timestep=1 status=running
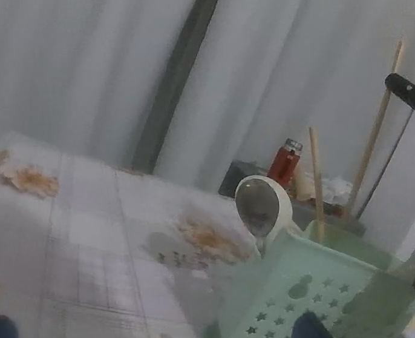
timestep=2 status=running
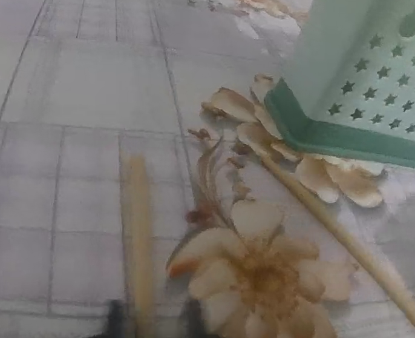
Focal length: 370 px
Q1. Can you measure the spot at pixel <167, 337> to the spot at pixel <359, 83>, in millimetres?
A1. about 167 millimetres

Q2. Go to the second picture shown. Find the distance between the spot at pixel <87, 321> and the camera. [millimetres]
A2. about 117 millimetres

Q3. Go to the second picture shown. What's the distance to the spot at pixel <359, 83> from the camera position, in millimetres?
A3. about 198 millimetres

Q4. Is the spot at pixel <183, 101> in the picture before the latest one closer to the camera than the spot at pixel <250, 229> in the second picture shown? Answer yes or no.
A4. no

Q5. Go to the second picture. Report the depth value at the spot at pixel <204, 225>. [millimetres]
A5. about 164 millimetres

